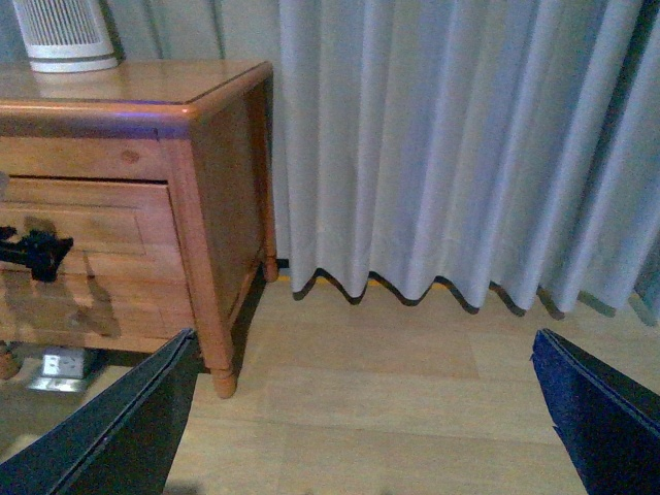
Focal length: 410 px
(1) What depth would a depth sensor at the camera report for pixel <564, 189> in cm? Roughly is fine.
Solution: 74
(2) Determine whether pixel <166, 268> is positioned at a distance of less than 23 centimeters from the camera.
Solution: no
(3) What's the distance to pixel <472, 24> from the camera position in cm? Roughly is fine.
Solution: 65
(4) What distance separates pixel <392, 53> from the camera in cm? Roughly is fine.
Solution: 70
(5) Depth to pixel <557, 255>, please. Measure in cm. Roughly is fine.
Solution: 88
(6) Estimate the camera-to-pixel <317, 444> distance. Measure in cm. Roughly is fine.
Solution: 66
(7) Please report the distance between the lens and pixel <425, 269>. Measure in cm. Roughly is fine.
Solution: 89
